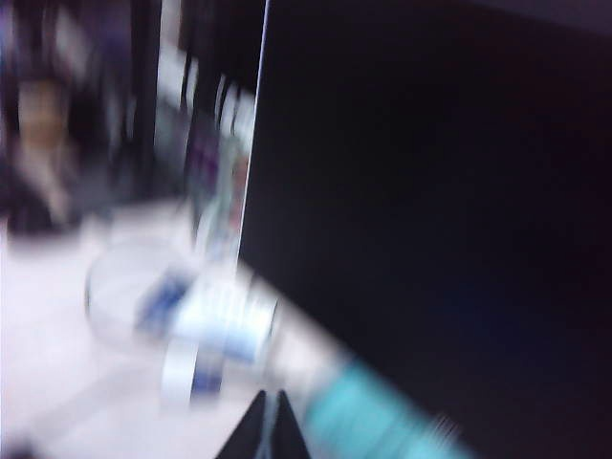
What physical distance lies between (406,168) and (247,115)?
0.553m

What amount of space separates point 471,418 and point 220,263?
1.710 ft

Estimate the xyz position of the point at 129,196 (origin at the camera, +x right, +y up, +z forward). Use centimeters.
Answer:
(-35.6, 6.2, 85.4)

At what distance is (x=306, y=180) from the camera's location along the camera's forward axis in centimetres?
37.9

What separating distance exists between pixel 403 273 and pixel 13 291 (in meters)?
0.583

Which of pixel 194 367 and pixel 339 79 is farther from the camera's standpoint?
pixel 194 367

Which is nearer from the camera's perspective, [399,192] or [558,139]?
[558,139]

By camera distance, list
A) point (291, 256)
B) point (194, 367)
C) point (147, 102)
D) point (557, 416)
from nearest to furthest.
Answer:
point (557, 416), point (291, 256), point (194, 367), point (147, 102)

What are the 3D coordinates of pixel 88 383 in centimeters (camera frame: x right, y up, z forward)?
(-27.2, -19.0, 53.3)

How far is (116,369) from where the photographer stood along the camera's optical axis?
556mm

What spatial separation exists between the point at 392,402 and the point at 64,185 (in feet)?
2.466

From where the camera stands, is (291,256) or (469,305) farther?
(291,256)

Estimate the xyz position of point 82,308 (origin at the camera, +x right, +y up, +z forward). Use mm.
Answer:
(-327, -115, 625)

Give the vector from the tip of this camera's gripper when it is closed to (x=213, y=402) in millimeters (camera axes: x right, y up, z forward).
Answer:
(-113, -180, 449)

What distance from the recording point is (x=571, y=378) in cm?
26.3

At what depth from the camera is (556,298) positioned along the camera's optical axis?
0.256 meters

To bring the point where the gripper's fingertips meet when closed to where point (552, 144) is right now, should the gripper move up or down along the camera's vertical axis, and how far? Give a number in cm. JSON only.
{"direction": "up", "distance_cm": 8.2}

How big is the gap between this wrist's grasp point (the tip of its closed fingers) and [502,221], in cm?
21.5

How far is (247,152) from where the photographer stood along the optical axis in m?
0.801

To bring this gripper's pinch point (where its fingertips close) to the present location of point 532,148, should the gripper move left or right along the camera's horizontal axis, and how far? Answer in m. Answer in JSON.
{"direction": "right", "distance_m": 0.131}

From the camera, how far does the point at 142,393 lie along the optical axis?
53.7 centimetres

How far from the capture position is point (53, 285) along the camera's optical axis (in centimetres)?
65.0

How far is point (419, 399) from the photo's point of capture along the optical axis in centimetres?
35.5

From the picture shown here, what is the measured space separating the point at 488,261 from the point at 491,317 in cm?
3.9

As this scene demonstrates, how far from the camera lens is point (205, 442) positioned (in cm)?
50.3

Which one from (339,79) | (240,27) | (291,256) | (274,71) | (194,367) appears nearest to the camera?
(339,79)

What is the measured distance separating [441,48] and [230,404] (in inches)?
18.48
